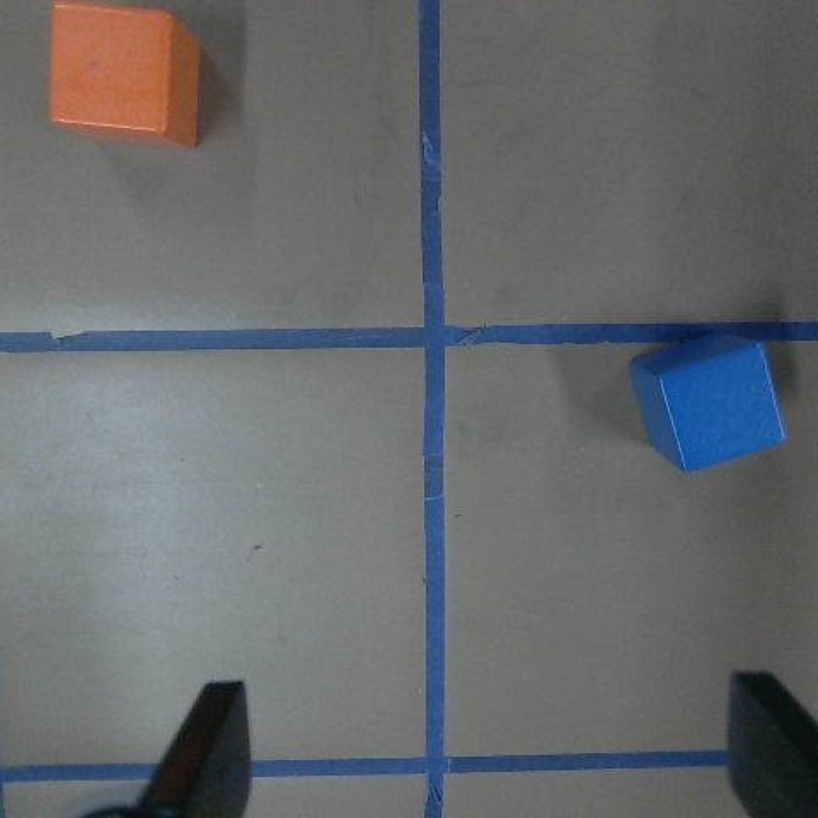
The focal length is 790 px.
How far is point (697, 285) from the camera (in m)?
0.40
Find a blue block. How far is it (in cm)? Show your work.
Position in the image: (706, 396)
Endpoints: (644, 420), (771, 382)
Size in pixels = √((771 - 644)² + (420 - 382)²) = 133 px
Actual size ≈ 6.3 cm
Depth = focal length × actual size / size in pixels = 790 × 6.3 / 133 = 37.4 cm
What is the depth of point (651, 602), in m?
0.42
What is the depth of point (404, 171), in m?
0.38
